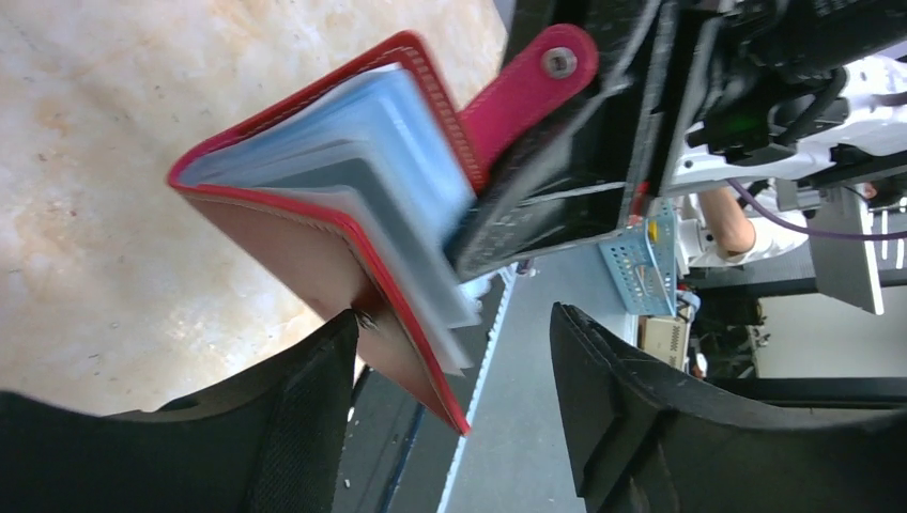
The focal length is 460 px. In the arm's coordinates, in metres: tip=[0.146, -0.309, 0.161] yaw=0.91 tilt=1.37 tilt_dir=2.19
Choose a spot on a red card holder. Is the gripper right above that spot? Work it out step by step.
Red card holder: at (338, 285)
Going straight down, the gripper lands at: (442, 319)
Gap right in the image: about -0.034 m
Gap up in the image: about 0.005 m
Image right, in the arm's axes = (cos(yaw), sin(yaw)) = (cos(0.91), sin(0.91)) = (0.614, 0.790)
Image up, in the arm's axes = (-sin(yaw), cos(yaw)) = (-0.790, 0.614)
Move = gap right * image right + gap up * image up = -0.034 * (0.614, 0.790) + 0.005 * (-0.790, 0.614) = (-0.025, -0.024) m
New position = tip + move = (0.146, -0.309) + (-0.025, -0.024) = (0.121, -0.333) m
Length of the move = sqrt((-0.025)^2 + (-0.024)^2) = 0.035 m
Lined up (within 0.02 m)? 0.035 >= 0.02, so no
